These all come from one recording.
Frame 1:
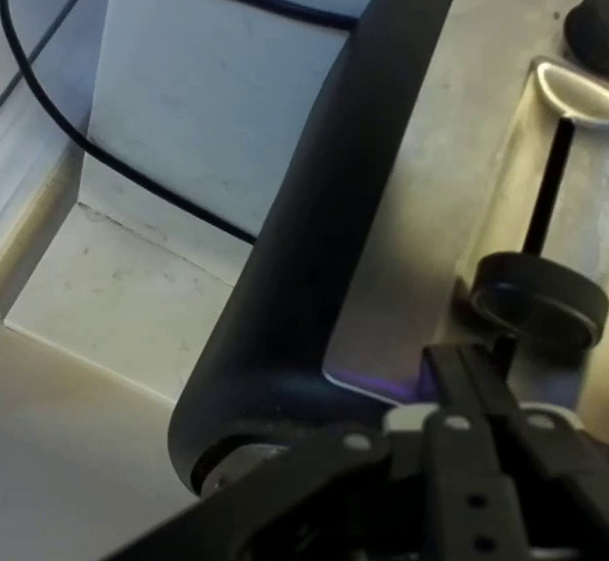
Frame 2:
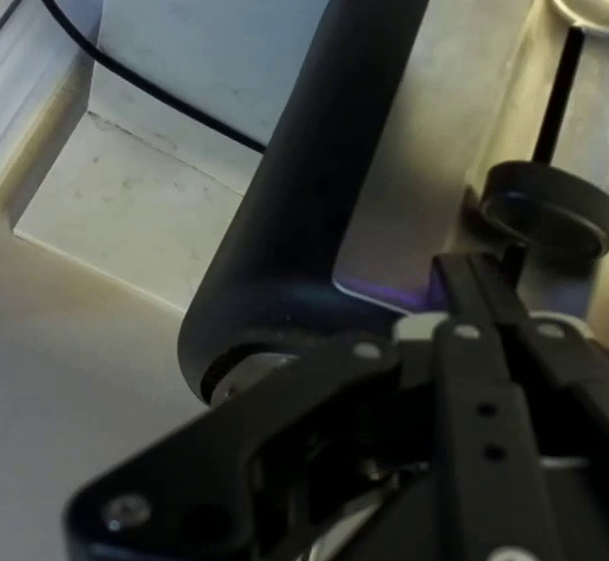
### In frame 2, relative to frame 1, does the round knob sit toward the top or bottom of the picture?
Top

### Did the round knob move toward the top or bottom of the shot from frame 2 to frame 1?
Bottom

